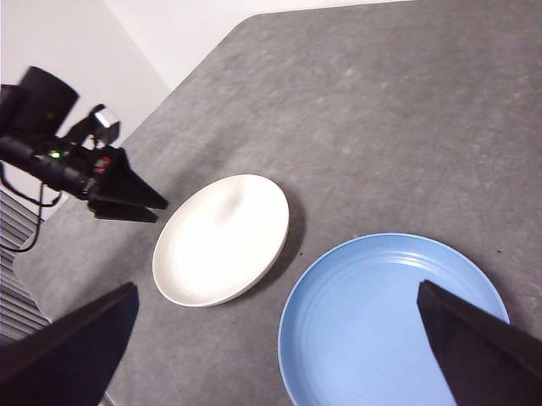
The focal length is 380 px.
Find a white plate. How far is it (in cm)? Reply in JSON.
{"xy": [221, 241], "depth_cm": 51.1}
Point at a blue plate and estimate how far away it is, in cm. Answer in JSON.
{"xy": [354, 347], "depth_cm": 35.6}
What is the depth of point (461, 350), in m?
0.10
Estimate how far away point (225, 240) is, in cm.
50.8
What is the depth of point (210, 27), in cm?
108.6
